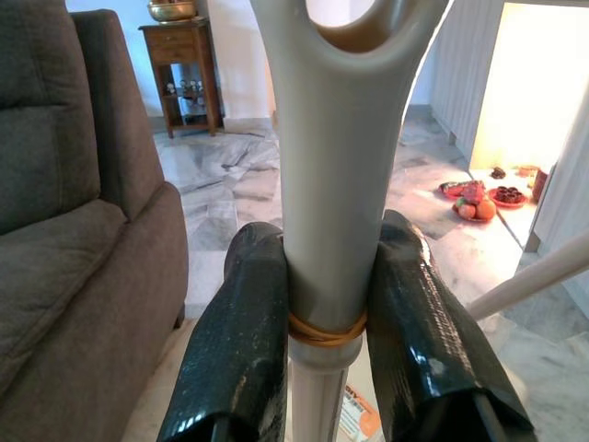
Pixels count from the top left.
Q: distance camera the beige broom handle near (327, 231)
[inches] Digits only.
A: 2.9
Q: distance camera the surface at (301, 123)
[inches] Digits only.
A: 2.5
Q: distance camera the surface at (130, 215)
[inches] Digits only.
A: 31.0
Q: distance camera the surface at (28, 304)
[inches] Digits only.
A: 19.9
